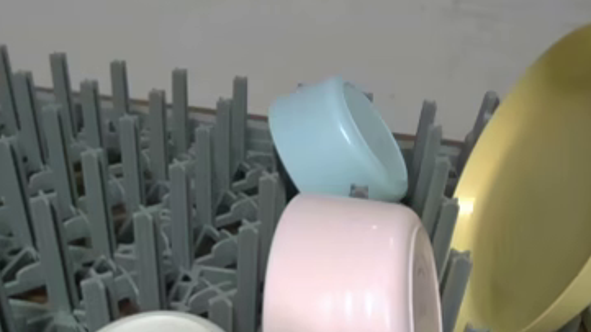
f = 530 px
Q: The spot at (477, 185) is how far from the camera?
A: Roughly 36.4 centimeters.
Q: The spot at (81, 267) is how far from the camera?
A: Roughly 34.9 centimeters.
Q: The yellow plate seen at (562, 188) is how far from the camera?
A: Roughly 28.2 centimeters.
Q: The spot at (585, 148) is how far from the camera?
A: Roughly 27.6 centimeters.
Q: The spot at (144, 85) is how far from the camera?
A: Roughly 63.3 centimeters.
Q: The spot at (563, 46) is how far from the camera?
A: Roughly 30.3 centimeters.
